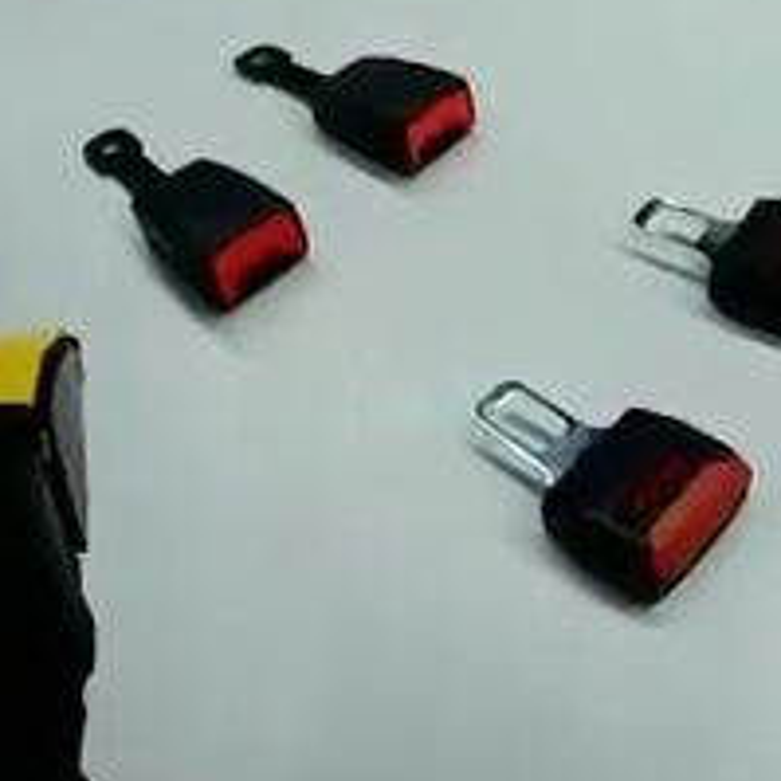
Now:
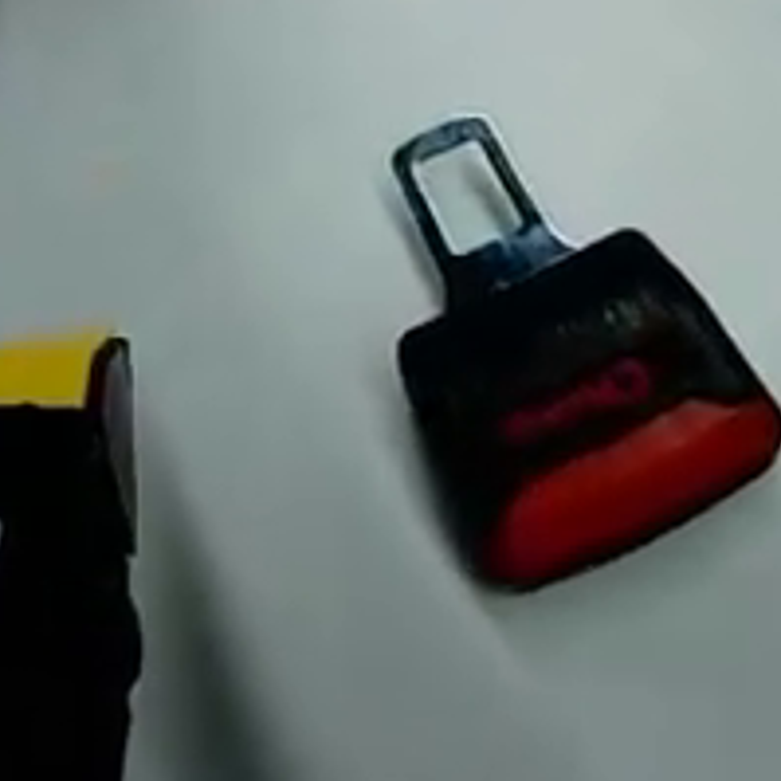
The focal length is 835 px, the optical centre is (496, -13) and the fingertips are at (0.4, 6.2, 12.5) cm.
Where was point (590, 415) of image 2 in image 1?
[666, 485]
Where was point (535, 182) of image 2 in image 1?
[561, 403]
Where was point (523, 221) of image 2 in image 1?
[568, 425]
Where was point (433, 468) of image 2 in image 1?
[580, 562]
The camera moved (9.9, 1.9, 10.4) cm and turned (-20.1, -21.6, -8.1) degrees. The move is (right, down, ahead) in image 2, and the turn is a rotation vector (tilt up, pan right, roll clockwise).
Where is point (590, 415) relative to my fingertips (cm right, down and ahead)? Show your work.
In image 1: (666, 485)
Lens distortion: significant, but it mostly cancels in the depth
Without the rotation = (666, 485) rotated by (20.1, 21.6, 8.1) degrees = (930, 223)
Parallax in x = 930 − 590 = 340 px
Pixels from centre = 930 − 496 = 434 px
Depth = (focal length × move right − pixels from centre × move ahead) / parallax = (835 × 9.9 − 434 × 10.4) / 340 = (8266.5 − 4513.6) / 340 = 3752.9 / 340 = 11.0 cm
Right of the camera ≈ 1.4 cm
Down from the camera ≈ 6.2 cm
From the fingertips = (right, down, depth) − fingertips = (1.4, 6.2, 11.0) − (0.4, 6.2, 12.5) = (1.0, 0.0, -1.5) cm
Between the fingers? yes
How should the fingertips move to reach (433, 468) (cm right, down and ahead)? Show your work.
In image 1: (580, 562)
Lens distortion: significant, but it mostly cancels in the depth
Without the rotation = (580, 562) rotated by (20.1, 21.6, 8.1) degrees = (825, 258)
Parallax in x = 825 − 433 = 392 px
Pixels from centre = 825 − 496 = 329 px
Depth = (focal length × move right − pixels from centre × move ahead) / parallax = (835 × 9.9 − 329 × 10.4) / 392 = (8266.5 − 3421.6) / 392 = 4844.9 / 392 = 12.4 cm
Right of the camera ≈ -1.1 cm
Down from the camera ≈ 8.2 cm
From the fingertips = (right, down, depth) − fingertips = (-1.1, 8.2, 12.4) − (0.4, 6.2, 12.5) = (-1.5, 2.0, -0.1) cm
Between the fingers? no
